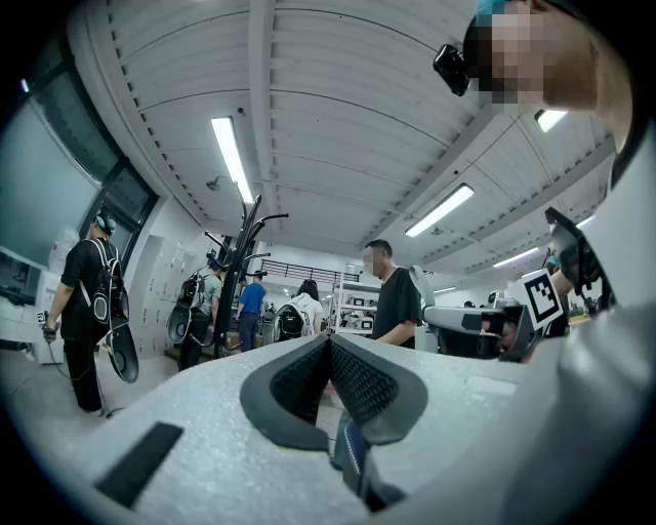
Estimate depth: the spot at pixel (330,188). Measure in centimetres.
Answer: ~207.4 cm
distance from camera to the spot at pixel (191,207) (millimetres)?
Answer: ~2417 mm
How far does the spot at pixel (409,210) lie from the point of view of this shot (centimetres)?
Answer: ~202.9 cm
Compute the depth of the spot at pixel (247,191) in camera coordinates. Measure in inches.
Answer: ~67.5 in
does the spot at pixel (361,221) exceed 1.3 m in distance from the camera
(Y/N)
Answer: Y
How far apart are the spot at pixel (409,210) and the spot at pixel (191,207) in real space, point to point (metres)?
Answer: ~3.947 m
